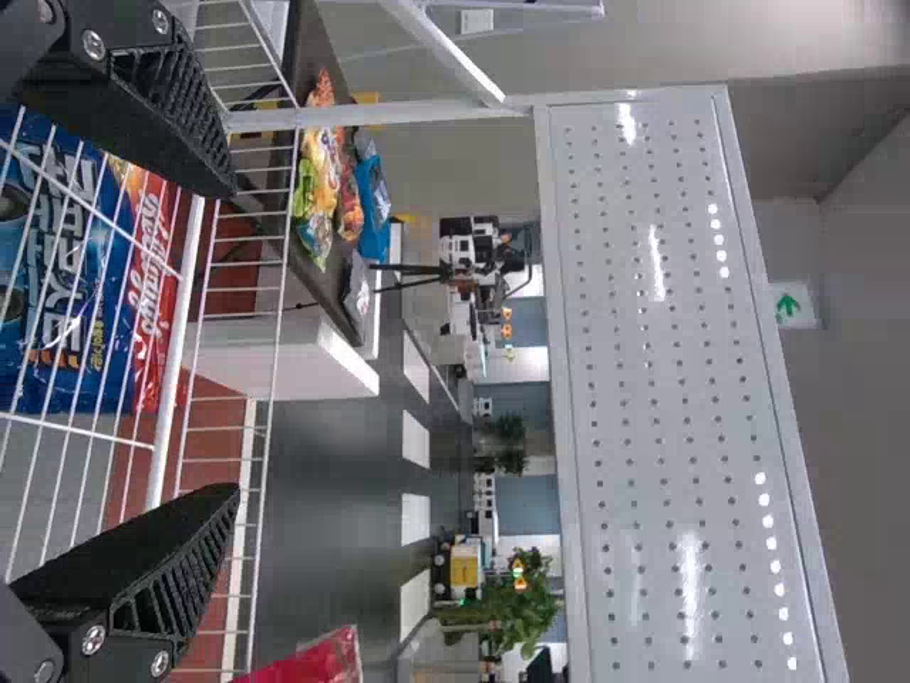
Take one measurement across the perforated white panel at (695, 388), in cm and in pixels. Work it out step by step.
Physical size: about 19.0 cm
Edge pixels: (551, 398), (788, 382)
Size in the image = sqrt((788 - 551)^2 + (398 - 382)^2) = 238 px
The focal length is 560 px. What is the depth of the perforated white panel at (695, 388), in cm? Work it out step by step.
Distance from the camera = focal length * physical size / size in the image = 560 * 19.0 / 238 = 44.7 cm
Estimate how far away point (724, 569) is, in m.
0.409
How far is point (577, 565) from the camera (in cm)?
42.1
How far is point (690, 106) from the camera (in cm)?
54.3
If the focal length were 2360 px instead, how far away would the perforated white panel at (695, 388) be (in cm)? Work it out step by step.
Distance from the camera = focal length * physical size / size in the image = 2360 * 19.0 / 238 = 188.4 cm
